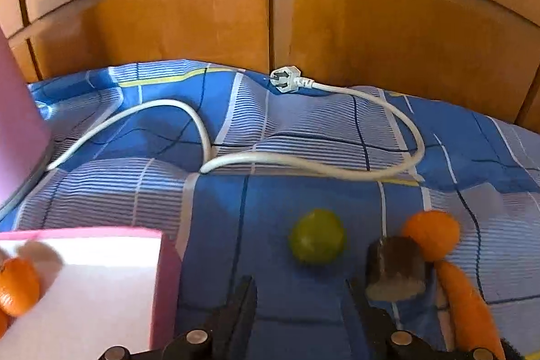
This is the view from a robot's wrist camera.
depth of the pink-rimmed box: 138 mm.
camera range to the green tomato: 152 mm.
width of the green tomato: 32 mm.
